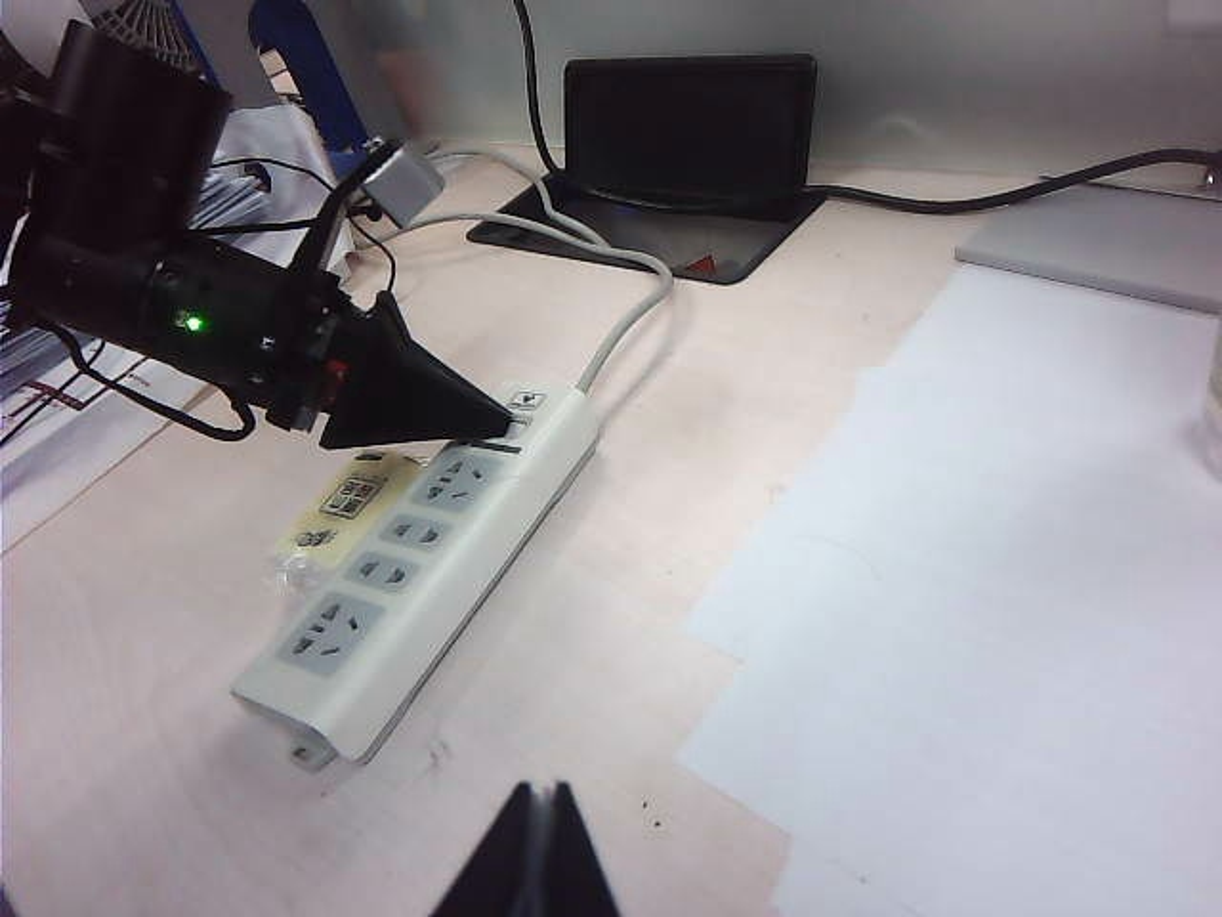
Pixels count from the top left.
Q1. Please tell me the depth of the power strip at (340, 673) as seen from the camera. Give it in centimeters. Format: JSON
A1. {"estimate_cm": 32.8}

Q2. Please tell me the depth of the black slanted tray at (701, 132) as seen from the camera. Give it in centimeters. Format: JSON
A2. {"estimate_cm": 61.2}

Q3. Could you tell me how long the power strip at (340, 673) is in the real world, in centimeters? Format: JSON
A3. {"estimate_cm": 19.4}

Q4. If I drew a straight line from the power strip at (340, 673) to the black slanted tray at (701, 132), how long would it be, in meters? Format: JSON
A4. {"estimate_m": 0.450}

